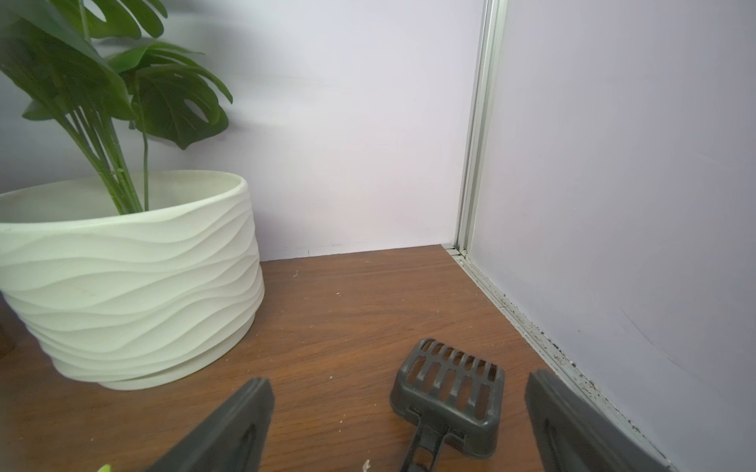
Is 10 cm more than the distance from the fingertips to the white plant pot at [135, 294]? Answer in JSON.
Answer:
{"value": false}
